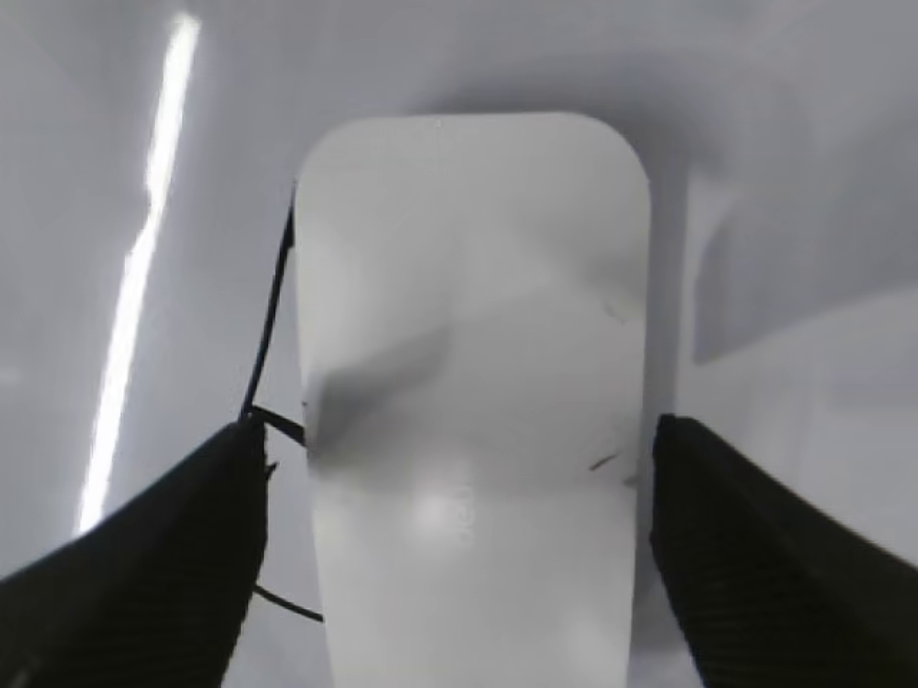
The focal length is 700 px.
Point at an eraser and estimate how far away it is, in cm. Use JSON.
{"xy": [466, 389], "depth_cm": 12.0}
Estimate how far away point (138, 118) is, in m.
0.15
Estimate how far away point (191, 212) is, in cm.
15.5
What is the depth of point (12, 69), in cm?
15.3
